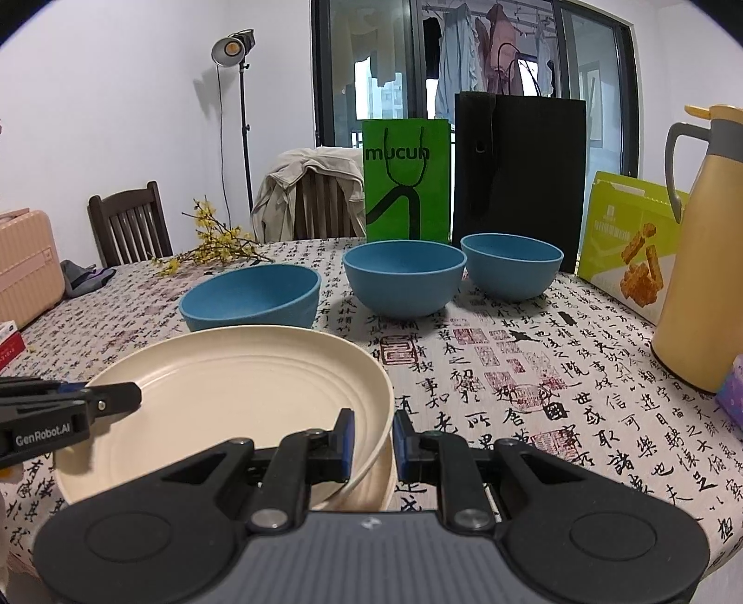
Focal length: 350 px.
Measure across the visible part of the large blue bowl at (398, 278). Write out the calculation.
True span: about 12.9 cm
Opposite edges: (348, 279), (460, 279)
Span in pixels = 460 - 348 = 112 px
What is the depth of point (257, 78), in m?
1.507
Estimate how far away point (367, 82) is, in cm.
185.1
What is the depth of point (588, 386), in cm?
29.0
